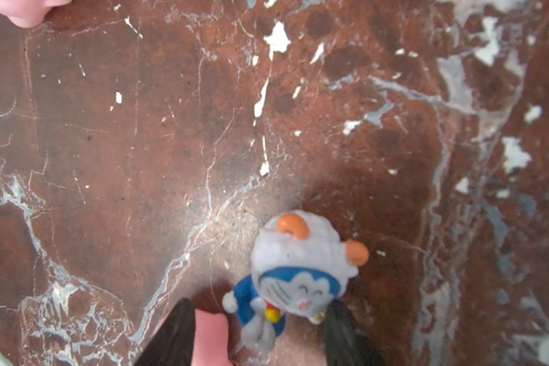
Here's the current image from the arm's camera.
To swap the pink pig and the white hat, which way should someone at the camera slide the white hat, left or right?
left
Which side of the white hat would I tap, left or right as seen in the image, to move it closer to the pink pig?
right
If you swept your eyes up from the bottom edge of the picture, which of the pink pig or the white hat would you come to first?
the pink pig
